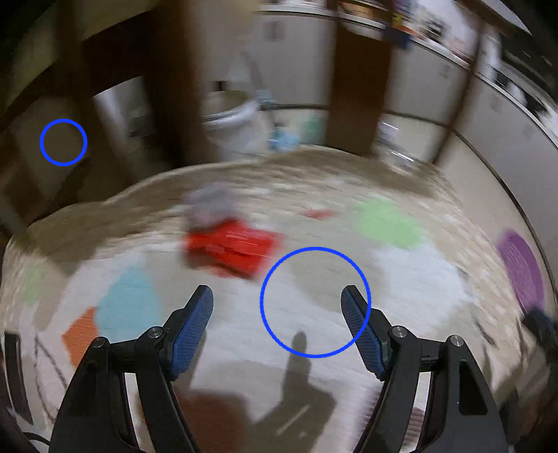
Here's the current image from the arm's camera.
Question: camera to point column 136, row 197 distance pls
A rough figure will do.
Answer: 19cm.

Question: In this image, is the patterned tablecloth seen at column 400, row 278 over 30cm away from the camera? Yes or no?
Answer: No.

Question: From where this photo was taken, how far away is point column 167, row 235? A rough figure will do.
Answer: 22cm.

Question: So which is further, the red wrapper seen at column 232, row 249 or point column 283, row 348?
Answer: The red wrapper seen at column 232, row 249.

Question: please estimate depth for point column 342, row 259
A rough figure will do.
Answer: 20cm.

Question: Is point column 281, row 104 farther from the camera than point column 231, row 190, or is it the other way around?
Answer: Point column 281, row 104.

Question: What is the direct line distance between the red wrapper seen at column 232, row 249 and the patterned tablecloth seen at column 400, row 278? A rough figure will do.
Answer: 17cm.

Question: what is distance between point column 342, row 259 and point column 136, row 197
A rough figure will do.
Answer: 22cm.

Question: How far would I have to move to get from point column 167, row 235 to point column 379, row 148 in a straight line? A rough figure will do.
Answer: 29cm.

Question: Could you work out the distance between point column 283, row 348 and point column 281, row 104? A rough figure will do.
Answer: 149cm.

